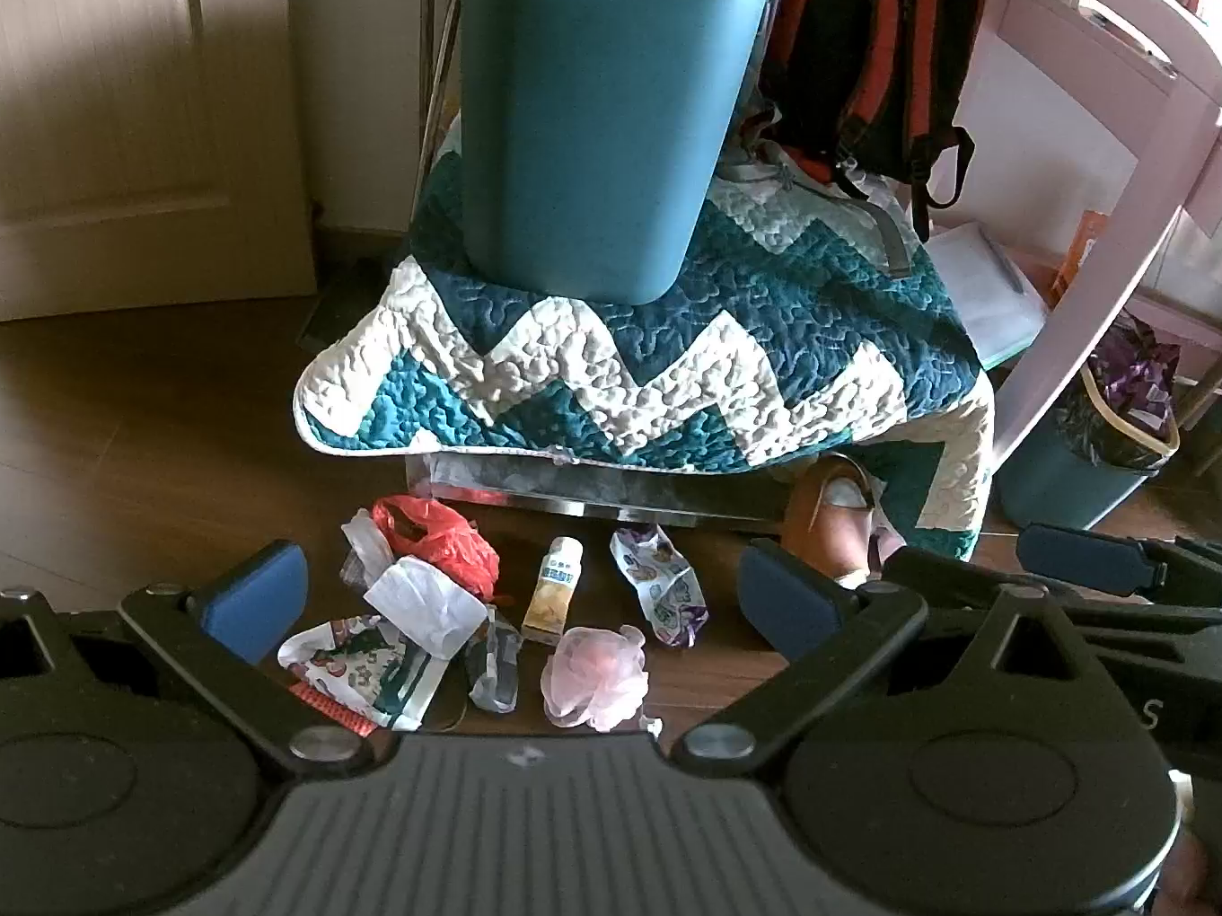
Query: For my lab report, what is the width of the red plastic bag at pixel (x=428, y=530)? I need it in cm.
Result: 7.1 centimeters.
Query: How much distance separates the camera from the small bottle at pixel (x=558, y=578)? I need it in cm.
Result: 76.8 centimeters.
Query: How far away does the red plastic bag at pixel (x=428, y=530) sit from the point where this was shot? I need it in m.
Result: 0.768 meters.
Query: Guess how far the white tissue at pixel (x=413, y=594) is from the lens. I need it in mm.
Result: 731 millimeters.
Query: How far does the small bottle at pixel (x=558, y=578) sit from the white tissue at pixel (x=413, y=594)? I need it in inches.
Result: 6.7 inches.
